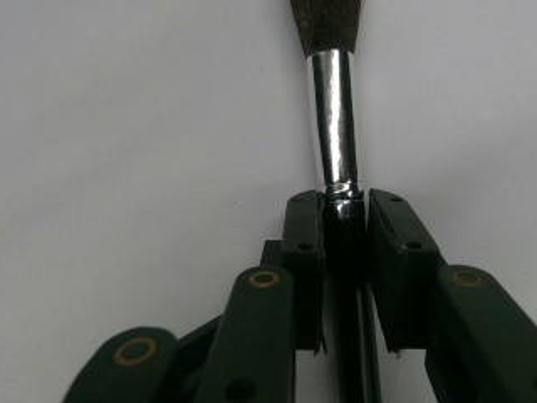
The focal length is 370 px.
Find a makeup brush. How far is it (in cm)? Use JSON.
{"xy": [326, 19], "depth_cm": 8.9}
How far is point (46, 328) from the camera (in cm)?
10.9
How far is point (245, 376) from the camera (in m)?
0.048
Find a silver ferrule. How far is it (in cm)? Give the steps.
Position in the image: (329, 62)
Edge pixels: (328, 51), (343, 217)
Size in pixels = √((343 - 328)² + (217 - 51)²) = 167 px
Actual size ≈ 4.0 cm
Distance from the camera = focal length × actual size / size in pixels = 370 × 4.0 / 167 = 8.9 cm
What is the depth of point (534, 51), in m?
0.112
